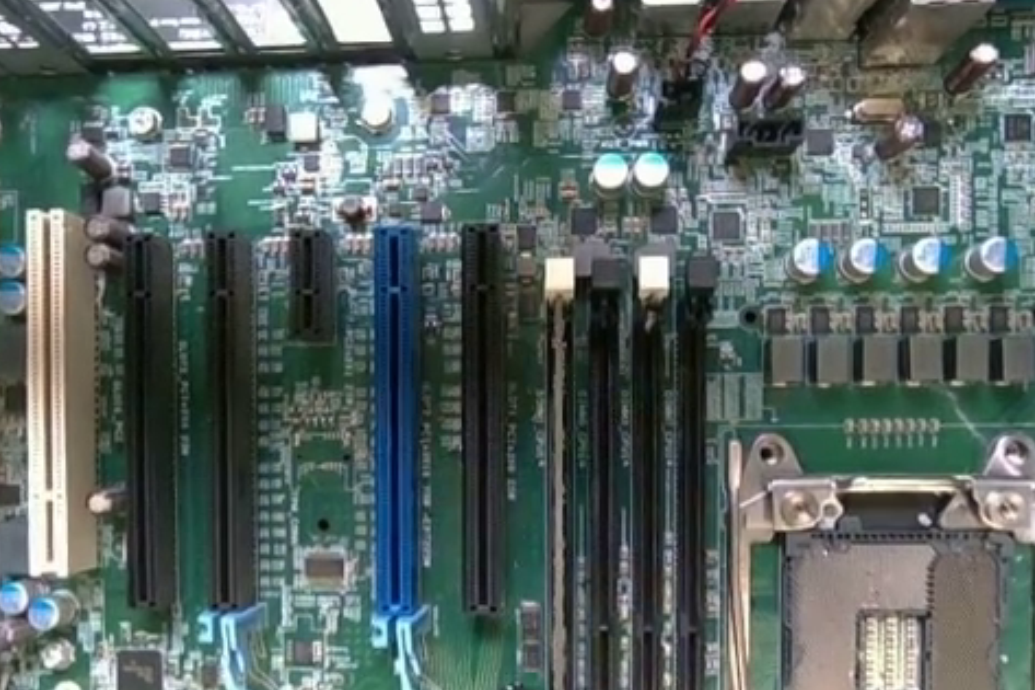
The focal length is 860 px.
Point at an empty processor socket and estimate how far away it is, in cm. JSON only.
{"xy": [891, 638], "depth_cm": 20.0}
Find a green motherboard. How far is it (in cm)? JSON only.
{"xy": [314, 487], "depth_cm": 21.0}
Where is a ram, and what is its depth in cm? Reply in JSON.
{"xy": [561, 594], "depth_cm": 20.3}
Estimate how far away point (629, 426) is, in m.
0.202
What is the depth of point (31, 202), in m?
0.213
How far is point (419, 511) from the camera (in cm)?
20.8
